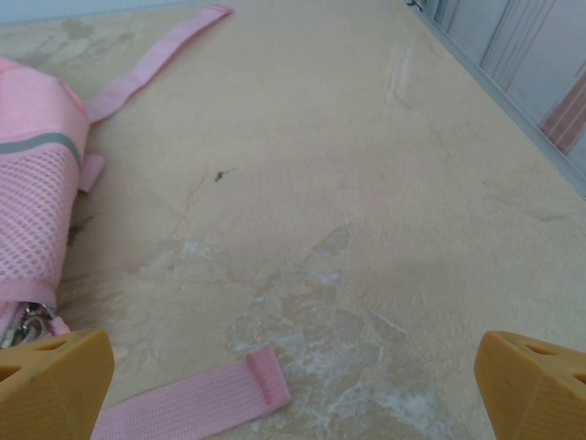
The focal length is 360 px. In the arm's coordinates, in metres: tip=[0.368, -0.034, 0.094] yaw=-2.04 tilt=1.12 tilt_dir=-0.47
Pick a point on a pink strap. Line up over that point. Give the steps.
Pink strap: at (192, 399)
Going straight down, the gripper lands at: (300, 412)
Gap right in the image ≈ -0.048 m
Gap up in the image ≈ 0.005 m
Image right, in the arm's axes = (cos(yaw), sin(yaw)) = (cos(-2.04), sin(-2.04)) = (-0.452, -0.892)
Image up, in the arm's axes = (-sin(yaw), cos(yaw)) = (0.892, -0.452)
Move = gap right * image right + gap up * image up = -0.048 * (-0.452, -0.892) + 0.005 * (0.892, -0.452) = (0.026, 0.041) m
New position = tip + move = (0.368, -0.034) + (0.026, 0.041) = (0.394, 0.007) m
Distance to move = sqrt(0.026^2 + 0.041^2) = 0.049 m
Lined up already (within 0.02 m)? 0.049 >= 0.02, so no
